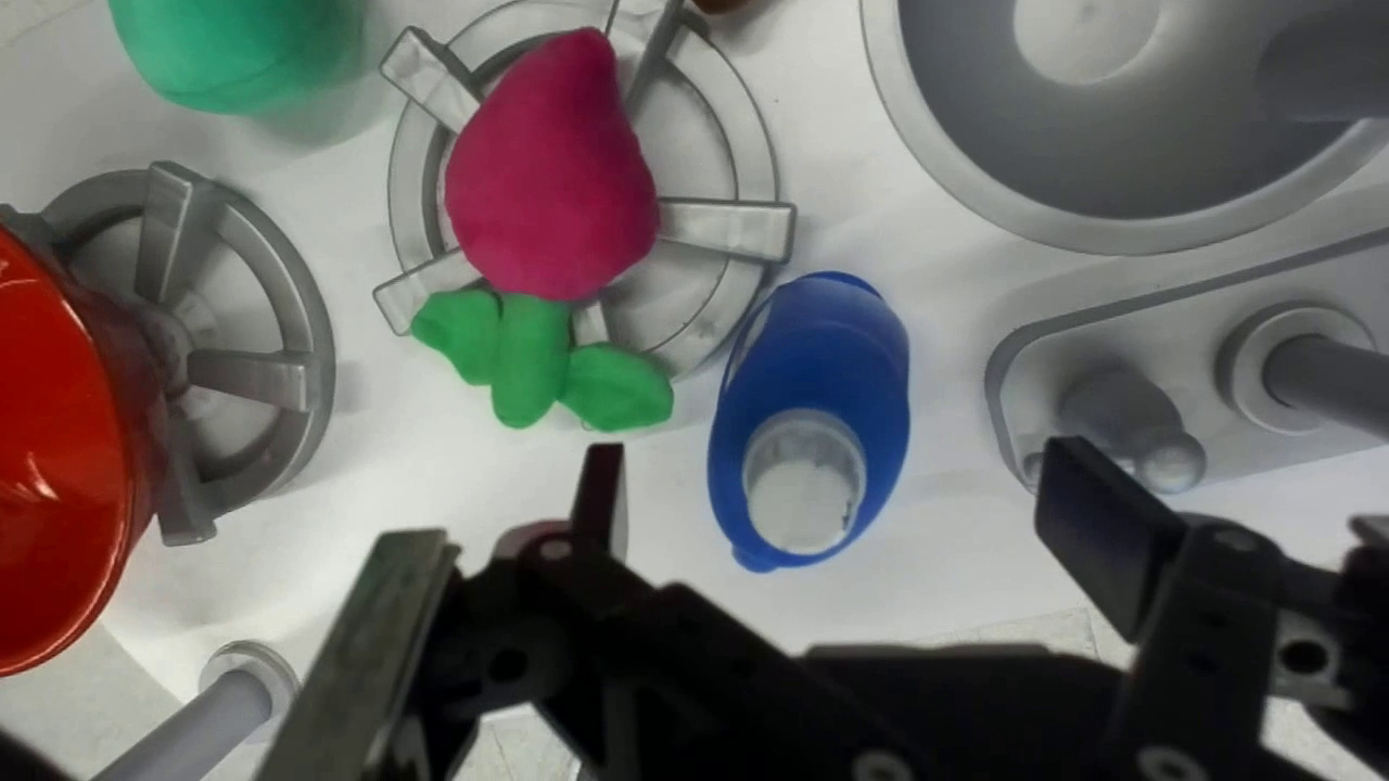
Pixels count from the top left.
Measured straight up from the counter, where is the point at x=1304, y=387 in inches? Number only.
1.9
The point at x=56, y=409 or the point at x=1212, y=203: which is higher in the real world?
point at x=56, y=409
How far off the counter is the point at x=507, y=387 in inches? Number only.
1.7
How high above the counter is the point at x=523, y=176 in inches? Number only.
2.4
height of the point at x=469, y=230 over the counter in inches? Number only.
2.0
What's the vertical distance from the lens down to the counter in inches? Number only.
10.5
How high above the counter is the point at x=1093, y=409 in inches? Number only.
1.3
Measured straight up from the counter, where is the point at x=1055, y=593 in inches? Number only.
0.0
